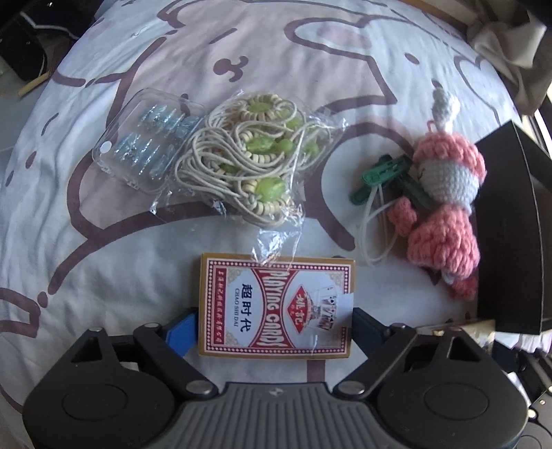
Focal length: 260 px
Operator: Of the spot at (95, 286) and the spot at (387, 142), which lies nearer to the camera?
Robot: The spot at (95, 286)
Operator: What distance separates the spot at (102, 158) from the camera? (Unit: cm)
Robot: Roughly 15.1 cm
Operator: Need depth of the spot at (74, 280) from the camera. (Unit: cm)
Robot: Roughly 13.3 cm
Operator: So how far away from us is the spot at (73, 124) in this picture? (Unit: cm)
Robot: Roughly 15.2 cm
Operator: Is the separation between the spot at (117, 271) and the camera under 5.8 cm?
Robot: No
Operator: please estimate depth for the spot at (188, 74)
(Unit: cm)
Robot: Roughly 17.3 cm
